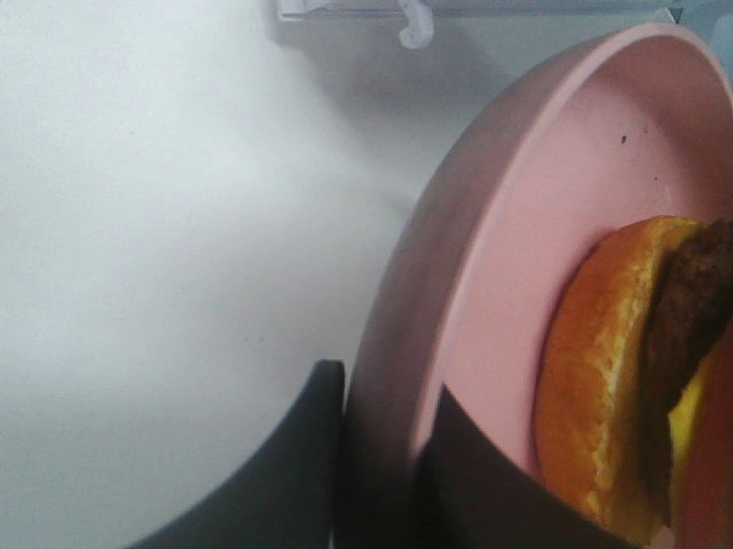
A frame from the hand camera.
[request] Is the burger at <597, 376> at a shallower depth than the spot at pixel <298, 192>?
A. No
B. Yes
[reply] B
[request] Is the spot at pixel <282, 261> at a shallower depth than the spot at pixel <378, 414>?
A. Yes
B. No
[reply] B
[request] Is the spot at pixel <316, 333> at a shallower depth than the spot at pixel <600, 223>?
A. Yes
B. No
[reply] B
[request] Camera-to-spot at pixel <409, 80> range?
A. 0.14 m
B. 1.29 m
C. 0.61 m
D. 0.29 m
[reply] D
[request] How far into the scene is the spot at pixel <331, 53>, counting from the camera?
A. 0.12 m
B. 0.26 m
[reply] B
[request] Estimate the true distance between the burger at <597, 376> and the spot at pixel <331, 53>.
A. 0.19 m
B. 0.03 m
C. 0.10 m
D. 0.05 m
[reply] A
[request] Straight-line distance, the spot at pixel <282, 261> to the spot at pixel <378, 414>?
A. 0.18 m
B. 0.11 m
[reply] A
